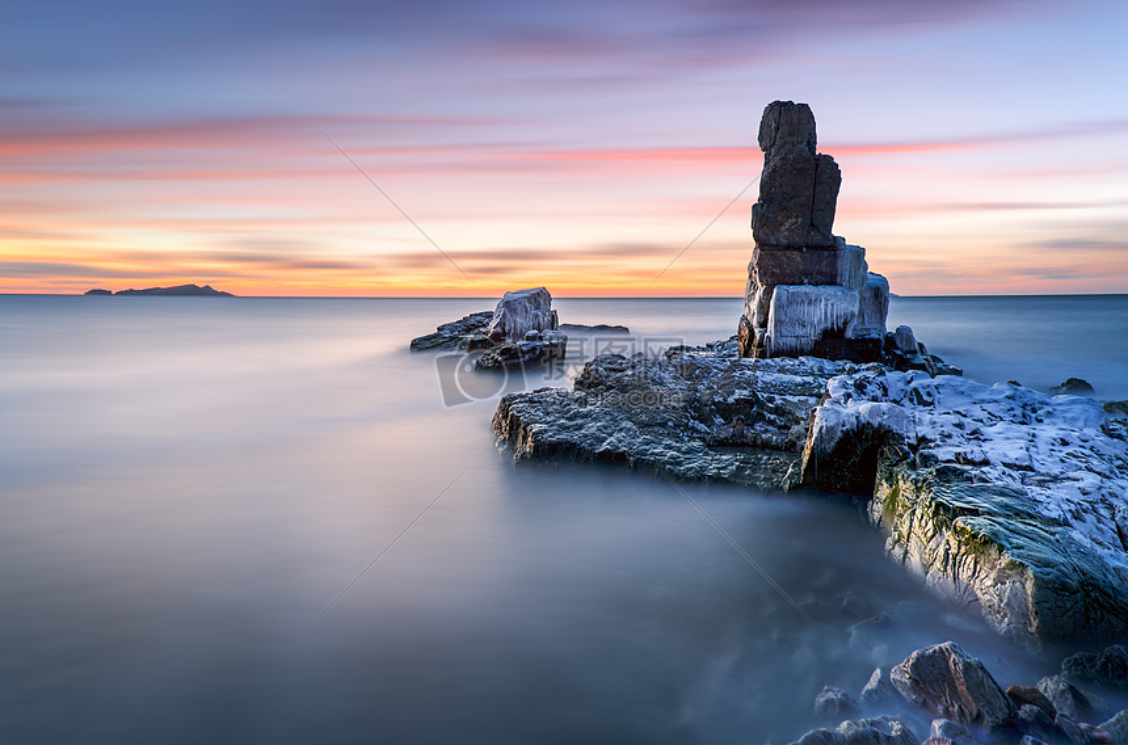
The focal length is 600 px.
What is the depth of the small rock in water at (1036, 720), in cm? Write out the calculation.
Opposite edges: (1019, 707), (1056, 740)
Actual size: about 24.2 cm
Size in pixels = sqrt((1056 - 1019)^2 + (740 - 707)^2) = 50 px
Distance from the camera = focal length * actual size / size in pixels = 600 * 24.2 / 50 = 290.4 cm
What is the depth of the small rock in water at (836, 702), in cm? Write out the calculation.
Opposite edges: (813, 704), (858, 704)
Actual size: about 24.7 cm
Size in pixels = 858 - 813 = 45 px
Distance from the camera = focal length * actual size / size in pixels = 600 * 24.7 / 45 = 329.3 cm
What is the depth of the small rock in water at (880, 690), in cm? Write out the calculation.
Opposite edges: (860, 696), (901, 696)
Actual size: about 22.7 cm
Size in pixels = 901 - 860 = 41 px
Distance from the camera = focal length * actual size / size in pixels = 600 * 22.7 / 41 = 332.2 cm
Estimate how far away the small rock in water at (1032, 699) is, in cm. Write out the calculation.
Opposite edges: (1006, 690), (1055, 708)
Actual size: about 26.7 cm
Size in pixels = sqrt((1055 - 1006)^2 + (708 - 690)^2) = 52 px
Distance from the camera = focal length * actual size / size in pixels = 600 * 26.7 / 52 = 308.1 cm
